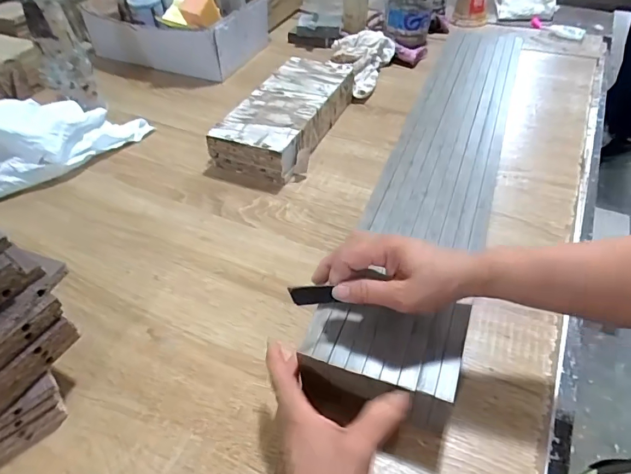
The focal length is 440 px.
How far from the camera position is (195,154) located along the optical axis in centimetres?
75.3

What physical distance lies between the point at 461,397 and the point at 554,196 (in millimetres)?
350

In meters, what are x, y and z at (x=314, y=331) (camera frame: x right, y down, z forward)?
(-0.001, 0.088, 0.404)

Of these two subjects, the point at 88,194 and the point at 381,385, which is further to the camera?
the point at 88,194

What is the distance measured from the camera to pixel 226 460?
0.390 metres

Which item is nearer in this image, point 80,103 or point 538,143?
point 538,143

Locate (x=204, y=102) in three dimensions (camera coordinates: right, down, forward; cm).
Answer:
(-22.2, -26.9, 86.7)

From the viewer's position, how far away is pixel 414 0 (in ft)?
3.548

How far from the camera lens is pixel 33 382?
0.395m

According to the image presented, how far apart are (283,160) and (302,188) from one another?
0.051 meters

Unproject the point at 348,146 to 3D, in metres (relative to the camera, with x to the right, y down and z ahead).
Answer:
(0.055, -0.153, 0.742)

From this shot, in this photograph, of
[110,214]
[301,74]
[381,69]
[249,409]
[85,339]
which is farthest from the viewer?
[381,69]

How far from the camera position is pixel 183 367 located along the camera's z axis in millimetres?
460

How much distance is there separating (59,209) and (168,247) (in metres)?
0.205

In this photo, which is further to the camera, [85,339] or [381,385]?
[85,339]

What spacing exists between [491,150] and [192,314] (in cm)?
44.3

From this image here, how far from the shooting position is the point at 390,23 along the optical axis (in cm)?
99.4

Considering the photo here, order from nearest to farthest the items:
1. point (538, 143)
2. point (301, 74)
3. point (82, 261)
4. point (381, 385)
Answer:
point (381, 385) → point (82, 261) → point (538, 143) → point (301, 74)

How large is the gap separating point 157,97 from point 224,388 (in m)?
0.663

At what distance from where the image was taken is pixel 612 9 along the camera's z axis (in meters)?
1.083

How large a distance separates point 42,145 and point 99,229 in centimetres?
18.4

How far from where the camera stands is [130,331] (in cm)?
49.6

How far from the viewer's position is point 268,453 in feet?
1.285
